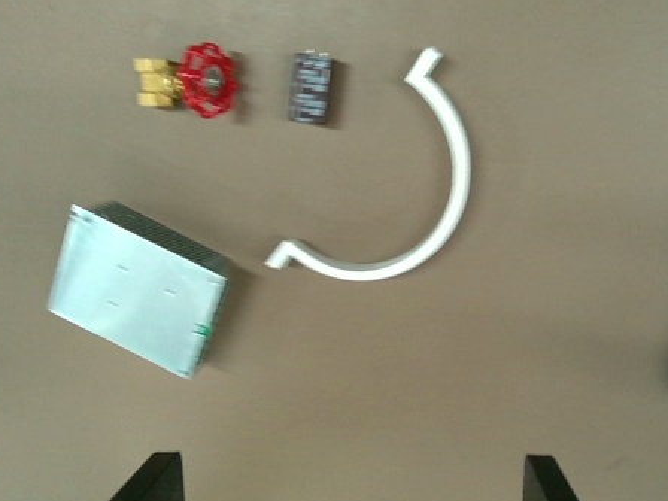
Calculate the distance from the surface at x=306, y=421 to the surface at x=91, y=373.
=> 205 mm.
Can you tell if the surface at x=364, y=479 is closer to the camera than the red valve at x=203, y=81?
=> No.
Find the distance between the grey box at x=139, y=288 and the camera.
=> 467 mm.
